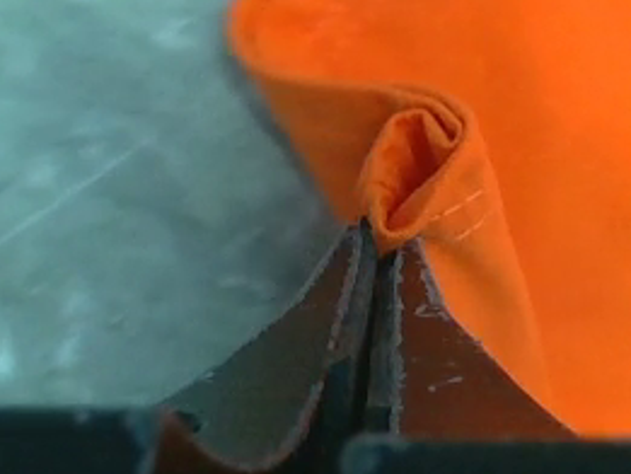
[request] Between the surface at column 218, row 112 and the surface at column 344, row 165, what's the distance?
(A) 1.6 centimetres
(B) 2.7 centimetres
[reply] (B)
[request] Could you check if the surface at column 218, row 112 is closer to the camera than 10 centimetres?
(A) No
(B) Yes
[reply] (A)
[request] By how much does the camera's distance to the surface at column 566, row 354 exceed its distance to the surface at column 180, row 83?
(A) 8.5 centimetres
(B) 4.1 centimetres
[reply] (B)
